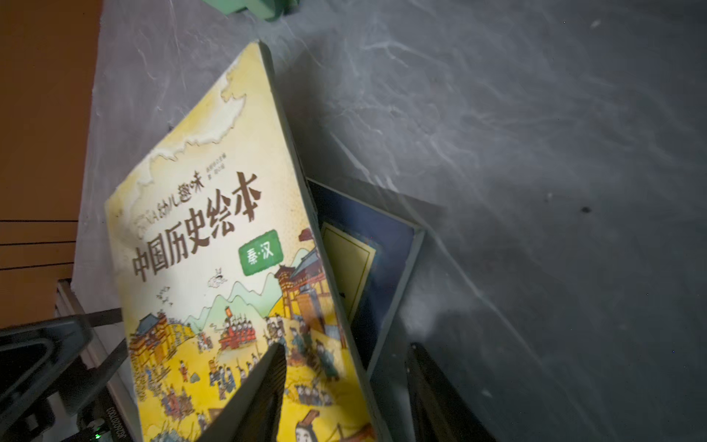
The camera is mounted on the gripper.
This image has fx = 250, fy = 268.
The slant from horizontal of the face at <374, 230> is 0 degrees.
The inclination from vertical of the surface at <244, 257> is 86 degrees.
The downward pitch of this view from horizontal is 60 degrees.
